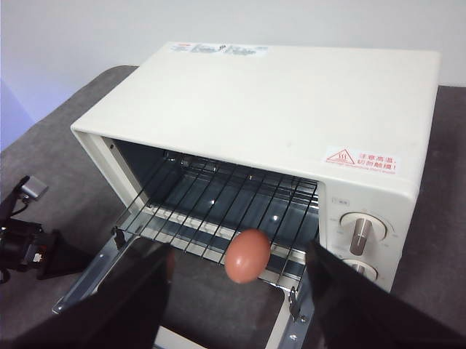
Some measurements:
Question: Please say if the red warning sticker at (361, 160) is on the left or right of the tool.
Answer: right

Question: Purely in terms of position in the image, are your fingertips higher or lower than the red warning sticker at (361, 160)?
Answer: lower

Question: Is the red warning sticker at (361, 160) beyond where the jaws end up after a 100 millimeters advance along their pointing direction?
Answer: yes

